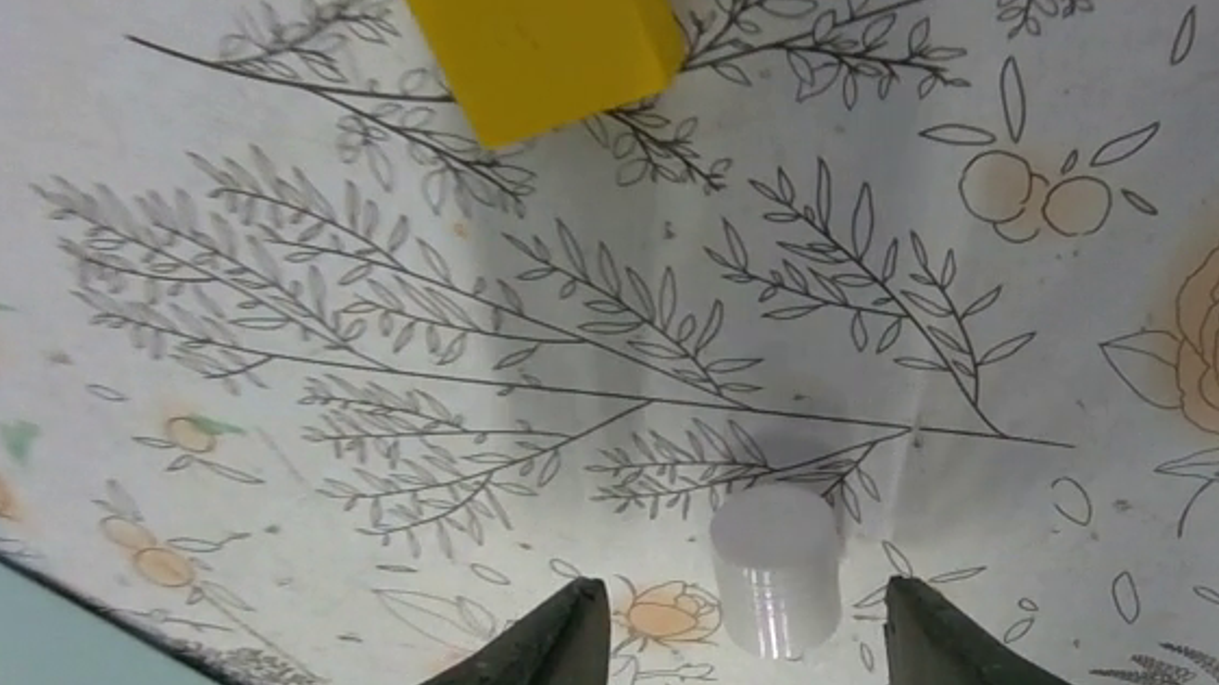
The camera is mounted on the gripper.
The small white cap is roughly 20 millimetres across.
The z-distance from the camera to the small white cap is 151 millimetres.
